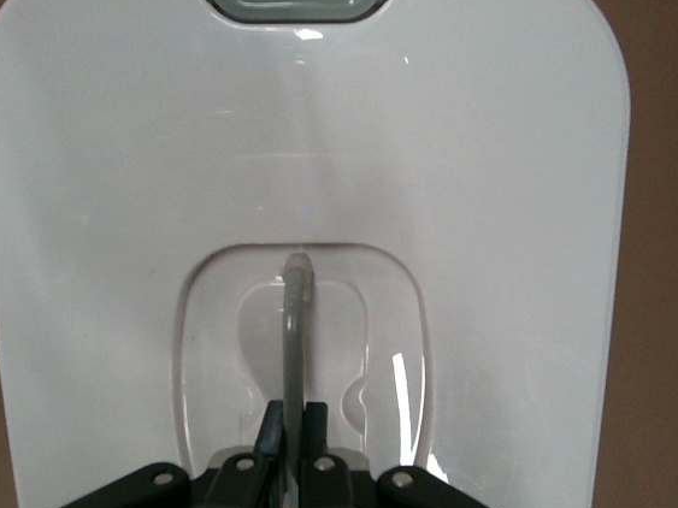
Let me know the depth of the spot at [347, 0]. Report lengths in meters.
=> 0.151 meters from the camera.
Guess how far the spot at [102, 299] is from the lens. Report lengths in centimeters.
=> Depth: 16.8 centimeters.
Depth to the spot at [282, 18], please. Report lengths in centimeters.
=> Somewhere near 15.2 centimeters.
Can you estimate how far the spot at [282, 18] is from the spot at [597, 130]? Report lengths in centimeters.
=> Approximately 11.0 centimeters.
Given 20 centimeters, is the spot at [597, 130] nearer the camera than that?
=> yes
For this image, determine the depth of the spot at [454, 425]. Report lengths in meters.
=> 0.174 meters, roughly.
